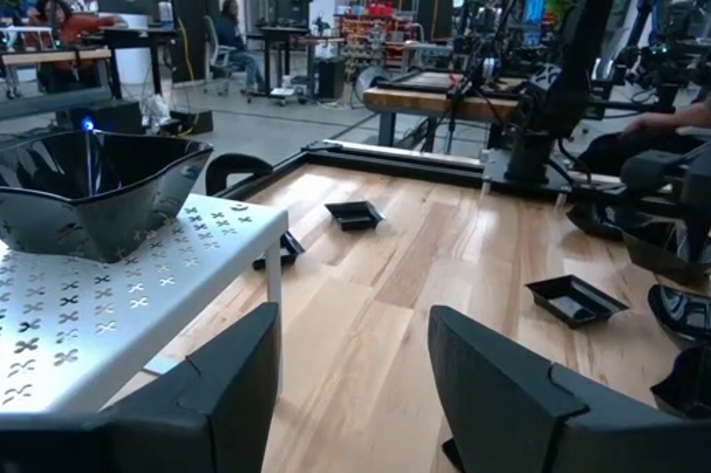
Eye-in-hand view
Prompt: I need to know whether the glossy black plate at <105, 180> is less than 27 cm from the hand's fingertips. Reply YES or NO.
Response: YES

